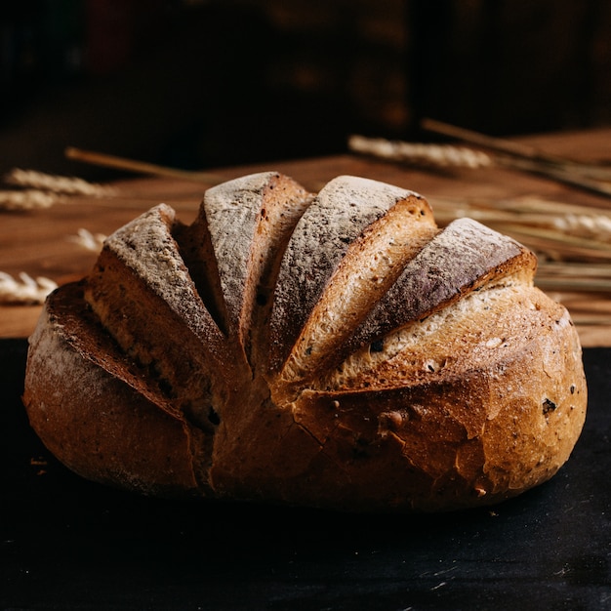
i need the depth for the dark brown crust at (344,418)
Around 589 millimetres

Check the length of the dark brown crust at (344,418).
Around 245 millimetres

